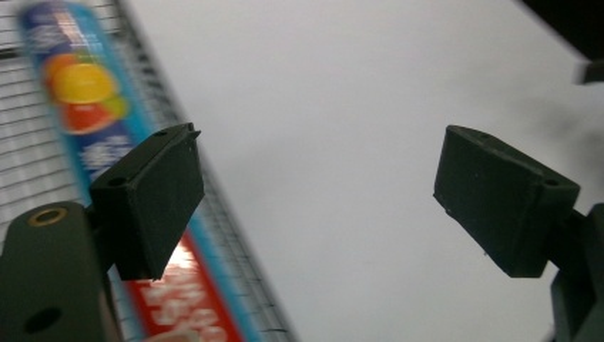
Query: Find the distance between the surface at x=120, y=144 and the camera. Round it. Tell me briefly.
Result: 18 centimeters.
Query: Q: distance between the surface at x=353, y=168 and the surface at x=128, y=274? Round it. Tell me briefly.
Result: I get 23 centimeters.
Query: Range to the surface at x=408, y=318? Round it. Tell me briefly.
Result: The camera is 23 centimeters from the surface at x=408, y=318.
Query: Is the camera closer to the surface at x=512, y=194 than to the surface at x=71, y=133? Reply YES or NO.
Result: YES
